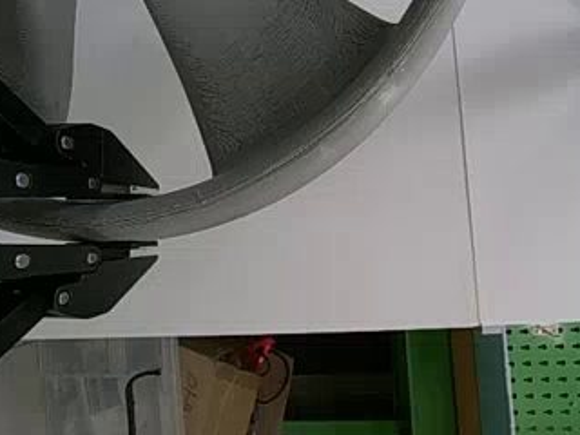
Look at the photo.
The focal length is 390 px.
Estimate the camera's range to the surface at (401, 232). In cm, please. -> Its depth is about 40.7 centimeters.
Estimate the camera's range to the surface at (129, 405). In cm, please. -> Its depth is about 74.5 centimeters.
Estimate the camera's range to the surface at (555, 167). In cm, please. -> Its depth is about 38.0 centimeters.
